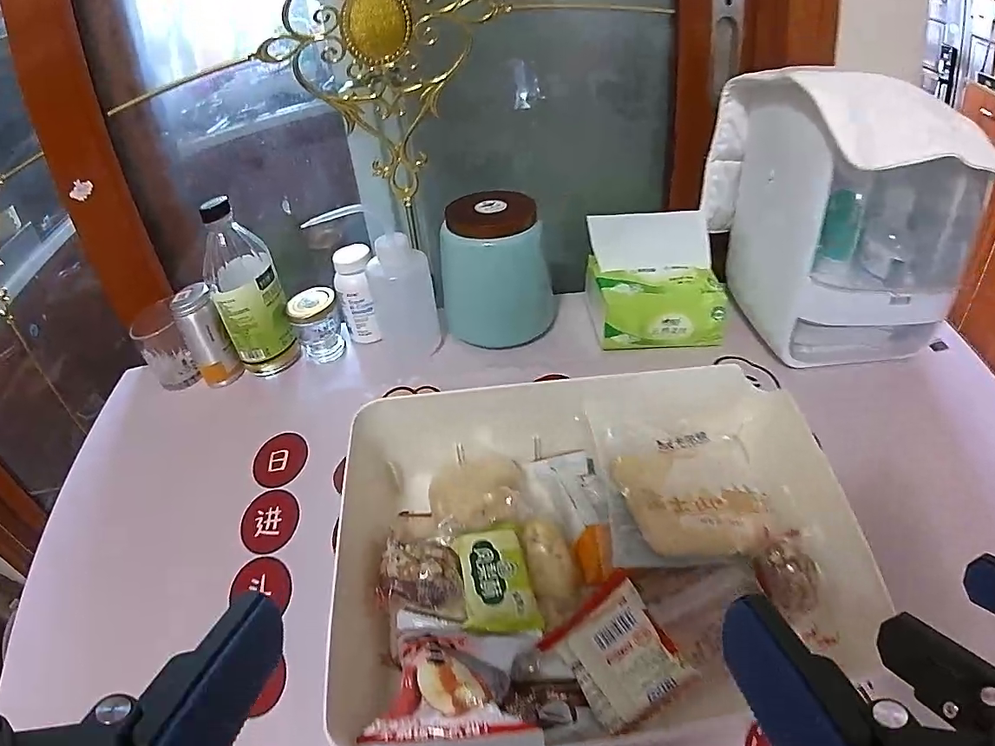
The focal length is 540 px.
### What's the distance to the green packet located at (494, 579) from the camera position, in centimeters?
31.7 cm

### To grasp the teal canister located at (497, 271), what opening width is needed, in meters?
0.102 m

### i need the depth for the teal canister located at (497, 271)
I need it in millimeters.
468 mm

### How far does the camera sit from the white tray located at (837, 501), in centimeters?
28.9 cm

